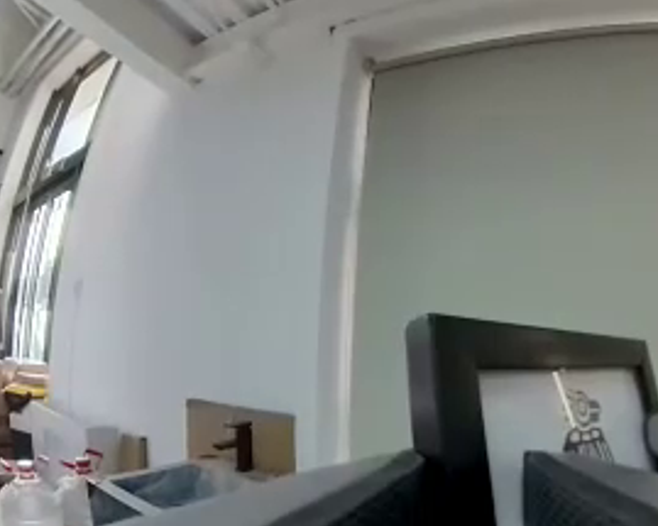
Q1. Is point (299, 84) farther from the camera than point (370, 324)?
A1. Yep.

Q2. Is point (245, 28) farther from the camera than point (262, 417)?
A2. Yep.

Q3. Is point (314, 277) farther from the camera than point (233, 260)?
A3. Nope.

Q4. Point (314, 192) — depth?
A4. Approximately 1.53 metres.

